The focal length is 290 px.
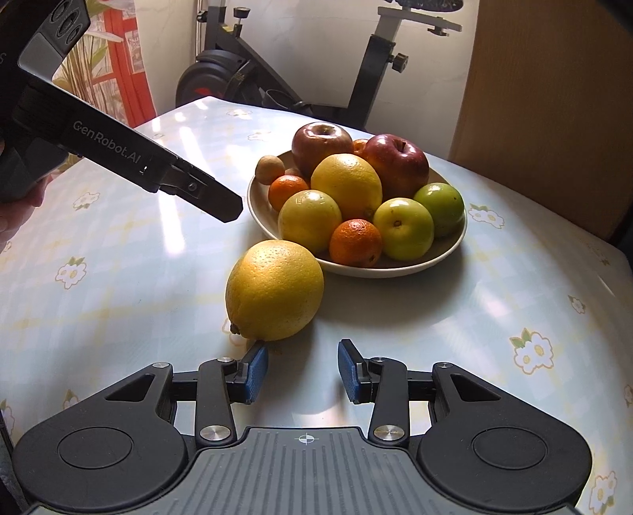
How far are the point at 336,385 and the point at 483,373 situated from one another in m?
0.102

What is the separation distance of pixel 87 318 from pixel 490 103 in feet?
1.713

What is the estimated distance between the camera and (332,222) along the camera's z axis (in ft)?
0.675

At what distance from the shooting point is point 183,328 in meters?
0.193

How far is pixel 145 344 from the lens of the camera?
0.602ft

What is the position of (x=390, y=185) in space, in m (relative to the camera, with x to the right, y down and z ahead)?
(0.075, -0.079, 0.241)

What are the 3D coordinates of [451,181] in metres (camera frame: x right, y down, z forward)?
(0.185, -0.118, 0.323)

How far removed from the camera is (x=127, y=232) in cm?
26.1

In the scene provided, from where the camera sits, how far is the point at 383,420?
6.2 centimetres

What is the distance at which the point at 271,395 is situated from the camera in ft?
0.536

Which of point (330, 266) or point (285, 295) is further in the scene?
point (330, 266)

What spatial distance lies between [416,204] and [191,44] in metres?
1.426

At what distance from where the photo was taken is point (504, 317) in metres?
0.193

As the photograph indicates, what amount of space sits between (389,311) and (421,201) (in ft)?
0.313

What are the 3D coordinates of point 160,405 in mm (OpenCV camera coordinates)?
(-38, 34, 67)

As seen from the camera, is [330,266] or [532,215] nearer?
[330,266]

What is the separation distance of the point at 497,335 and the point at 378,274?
0.106m

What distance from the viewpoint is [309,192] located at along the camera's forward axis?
0.695ft

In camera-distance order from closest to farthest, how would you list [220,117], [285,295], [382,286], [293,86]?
[285,295], [382,286], [220,117], [293,86]

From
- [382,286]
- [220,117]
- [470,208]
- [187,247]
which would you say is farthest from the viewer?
[220,117]

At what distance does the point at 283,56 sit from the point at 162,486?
1309mm

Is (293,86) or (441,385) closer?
(441,385)

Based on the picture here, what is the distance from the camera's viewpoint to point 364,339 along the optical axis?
0.187m
